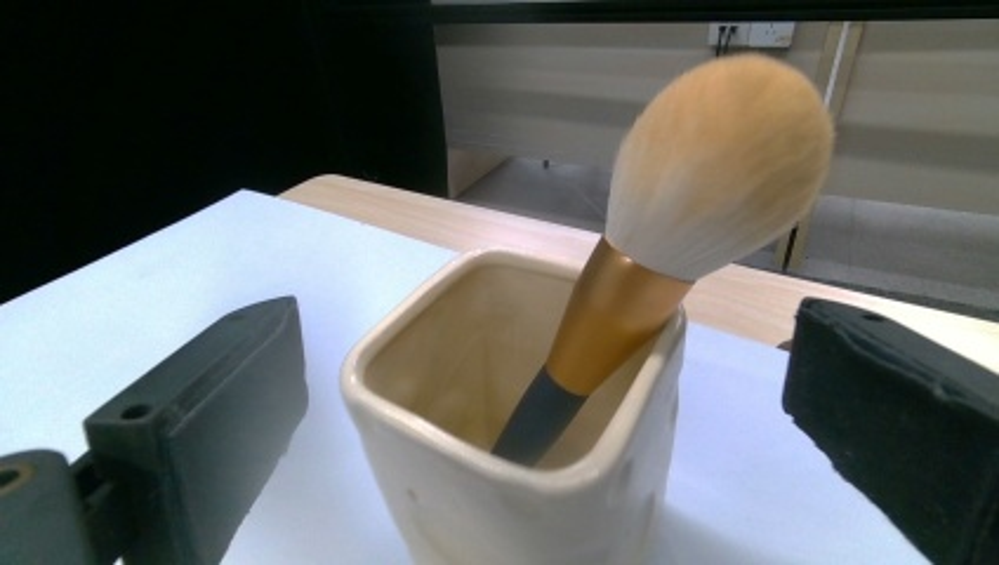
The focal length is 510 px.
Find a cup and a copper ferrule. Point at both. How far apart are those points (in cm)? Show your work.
Cup: at (446, 361), depth ≈ 18.6 cm
Copper ferrule: at (625, 300), depth ≈ 13.5 cm
Offset in the image plane ≈ 5.7 cm
Depth offset = 18.6 − 13.5 = 5.1 cm
Distance = √(offset in the image plane² + depth offset²) = √(5.7² + 5.1²) = 7.6 cm
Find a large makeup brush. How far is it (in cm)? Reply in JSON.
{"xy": [726, 147], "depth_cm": 10.9}
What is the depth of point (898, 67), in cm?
103.7
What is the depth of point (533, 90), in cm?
150.0
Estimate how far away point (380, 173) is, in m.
1.419
